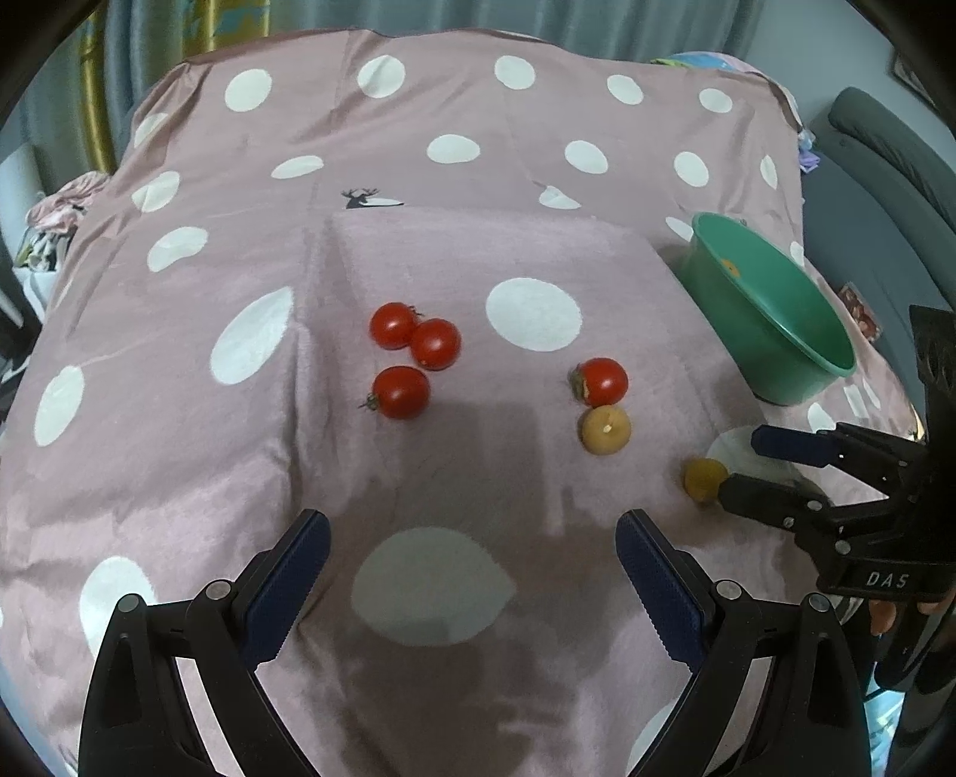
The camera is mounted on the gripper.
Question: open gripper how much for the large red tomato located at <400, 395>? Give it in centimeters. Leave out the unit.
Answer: 2.9

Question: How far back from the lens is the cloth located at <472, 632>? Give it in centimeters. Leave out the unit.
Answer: 11.3

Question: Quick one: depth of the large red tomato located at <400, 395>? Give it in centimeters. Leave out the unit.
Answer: 17.5

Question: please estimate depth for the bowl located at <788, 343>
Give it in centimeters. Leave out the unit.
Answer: 18.3

